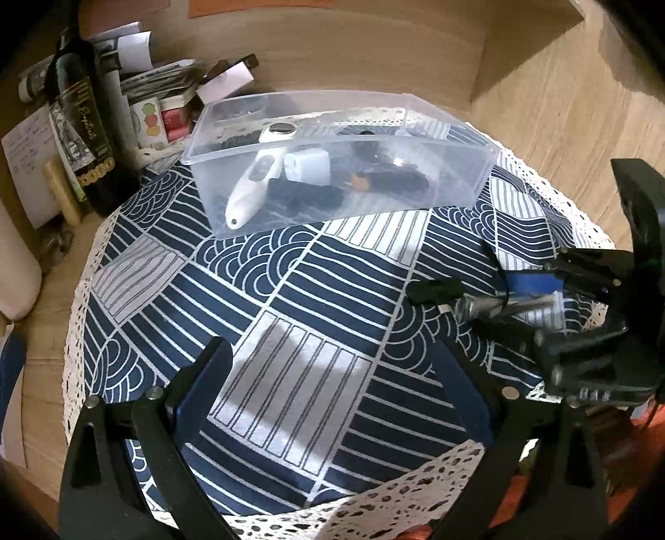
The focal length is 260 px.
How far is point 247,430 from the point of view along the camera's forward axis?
0.10 metres

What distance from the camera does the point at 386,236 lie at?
0.20m

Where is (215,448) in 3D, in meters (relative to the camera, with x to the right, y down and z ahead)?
(-0.058, 0.089, 0.093)

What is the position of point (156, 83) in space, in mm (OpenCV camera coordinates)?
(-193, -202, 172)

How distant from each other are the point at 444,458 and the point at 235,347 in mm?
130

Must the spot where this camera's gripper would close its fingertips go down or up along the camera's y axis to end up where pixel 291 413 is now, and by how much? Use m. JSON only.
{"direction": "down", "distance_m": 0.038}

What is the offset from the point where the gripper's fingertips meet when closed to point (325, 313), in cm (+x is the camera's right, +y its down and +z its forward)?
(-0.4, -0.8, 2.0)

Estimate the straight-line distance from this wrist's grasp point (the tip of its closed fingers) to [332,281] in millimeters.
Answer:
44

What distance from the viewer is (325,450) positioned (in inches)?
3.94

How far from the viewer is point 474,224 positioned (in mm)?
219

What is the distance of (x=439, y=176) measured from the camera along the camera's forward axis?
19.2cm

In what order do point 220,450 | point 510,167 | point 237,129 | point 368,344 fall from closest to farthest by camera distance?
point 220,450 < point 368,344 < point 237,129 < point 510,167

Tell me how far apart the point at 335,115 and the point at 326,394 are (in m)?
0.31

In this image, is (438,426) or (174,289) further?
(174,289)

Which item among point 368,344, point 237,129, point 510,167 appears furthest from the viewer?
point 510,167

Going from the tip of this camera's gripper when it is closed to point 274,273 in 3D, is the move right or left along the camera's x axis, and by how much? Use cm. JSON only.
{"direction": "left", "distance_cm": 3.8}

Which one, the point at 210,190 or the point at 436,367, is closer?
the point at 436,367

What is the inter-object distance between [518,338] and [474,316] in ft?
0.11

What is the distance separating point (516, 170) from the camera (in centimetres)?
32.4

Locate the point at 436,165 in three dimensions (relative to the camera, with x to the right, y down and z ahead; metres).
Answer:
(0.083, -0.082, 0.181)

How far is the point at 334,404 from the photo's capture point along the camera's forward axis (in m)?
0.12

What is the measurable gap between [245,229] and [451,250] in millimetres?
163

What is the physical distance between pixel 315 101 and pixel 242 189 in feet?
0.60

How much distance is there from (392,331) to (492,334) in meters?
0.07

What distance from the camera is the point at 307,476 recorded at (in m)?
0.09

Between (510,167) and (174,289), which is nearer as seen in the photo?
(174,289)

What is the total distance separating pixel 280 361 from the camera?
0.13m
